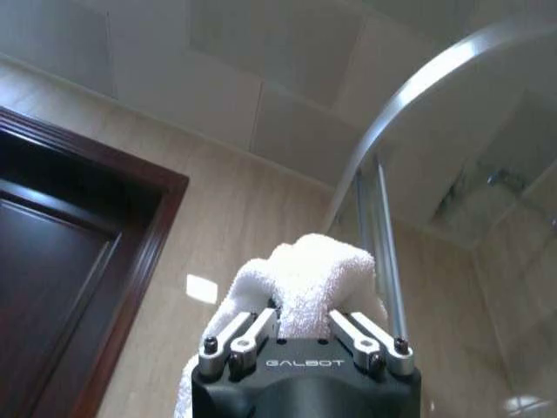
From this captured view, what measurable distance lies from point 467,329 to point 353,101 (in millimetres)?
865

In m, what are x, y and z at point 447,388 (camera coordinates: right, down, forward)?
(0.607, 0.474, 1.020)

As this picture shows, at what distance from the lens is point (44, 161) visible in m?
1.064

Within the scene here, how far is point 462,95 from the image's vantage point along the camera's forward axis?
1031 mm

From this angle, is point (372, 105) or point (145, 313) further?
point (372, 105)

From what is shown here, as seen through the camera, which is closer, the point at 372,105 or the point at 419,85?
the point at 419,85

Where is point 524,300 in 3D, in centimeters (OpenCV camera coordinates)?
(98.9, 26.3, 114.1)

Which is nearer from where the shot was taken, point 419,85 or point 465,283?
point 419,85

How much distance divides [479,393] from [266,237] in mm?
915

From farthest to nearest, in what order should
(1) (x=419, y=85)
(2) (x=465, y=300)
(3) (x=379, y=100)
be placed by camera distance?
1. (2) (x=465, y=300)
2. (3) (x=379, y=100)
3. (1) (x=419, y=85)

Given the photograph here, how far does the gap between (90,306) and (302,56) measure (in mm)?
969

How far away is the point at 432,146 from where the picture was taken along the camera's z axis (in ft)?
3.800

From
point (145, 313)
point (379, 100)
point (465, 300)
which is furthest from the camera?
point (465, 300)

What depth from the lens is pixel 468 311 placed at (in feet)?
4.083

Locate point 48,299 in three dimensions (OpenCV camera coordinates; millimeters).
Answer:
(-740, 202, 899)

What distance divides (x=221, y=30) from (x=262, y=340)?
1.061 meters

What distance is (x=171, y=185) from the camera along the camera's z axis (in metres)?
1.099

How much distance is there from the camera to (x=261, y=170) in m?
1.300

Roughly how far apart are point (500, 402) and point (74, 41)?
77.23 inches

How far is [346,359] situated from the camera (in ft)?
0.445

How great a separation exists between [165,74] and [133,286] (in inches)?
25.91

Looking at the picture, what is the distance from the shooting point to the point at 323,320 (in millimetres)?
171

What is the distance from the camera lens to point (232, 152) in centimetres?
130.0
